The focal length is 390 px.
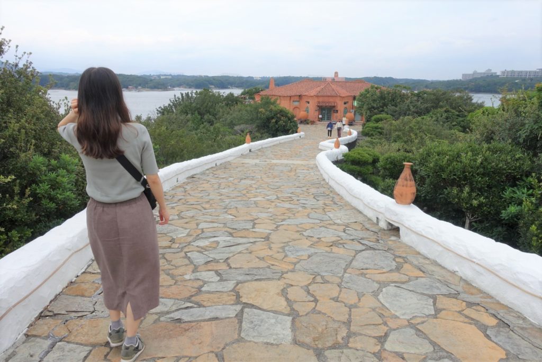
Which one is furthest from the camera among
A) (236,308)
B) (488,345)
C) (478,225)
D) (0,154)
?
(478,225)

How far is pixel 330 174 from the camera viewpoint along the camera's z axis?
29.0ft

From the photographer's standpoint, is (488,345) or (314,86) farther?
(314,86)

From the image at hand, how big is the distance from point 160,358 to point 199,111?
38996mm

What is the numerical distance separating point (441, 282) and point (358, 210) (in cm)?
274

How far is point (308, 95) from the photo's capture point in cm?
4534

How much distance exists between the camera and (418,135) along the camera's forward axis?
17.3 m

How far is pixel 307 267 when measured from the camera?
4129 mm

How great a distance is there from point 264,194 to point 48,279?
4.87 meters

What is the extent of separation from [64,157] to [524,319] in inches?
224

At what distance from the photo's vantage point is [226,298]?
11.3 ft

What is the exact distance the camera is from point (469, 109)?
36.7 metres

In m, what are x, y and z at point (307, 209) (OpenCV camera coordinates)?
(0.63, 0.48, 6.63)

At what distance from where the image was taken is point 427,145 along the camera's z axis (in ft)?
28.1

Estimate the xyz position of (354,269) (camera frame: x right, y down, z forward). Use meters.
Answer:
(0.88, 0.93, 4.09)

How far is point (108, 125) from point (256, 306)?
76.8 inches

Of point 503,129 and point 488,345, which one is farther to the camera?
point 503,129

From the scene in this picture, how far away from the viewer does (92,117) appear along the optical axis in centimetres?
220

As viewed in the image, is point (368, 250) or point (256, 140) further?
point (256, 140)

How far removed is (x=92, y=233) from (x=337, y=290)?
2.20 m

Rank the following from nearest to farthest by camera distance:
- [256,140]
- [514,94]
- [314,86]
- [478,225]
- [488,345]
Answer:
1. [488,345]
2. [478,225]
3. [514,94]
4. [256,140]
5. [314,86]

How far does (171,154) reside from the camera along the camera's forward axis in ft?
47.8

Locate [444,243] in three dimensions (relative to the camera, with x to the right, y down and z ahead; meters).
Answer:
(1.83, 0.66, 4.09)
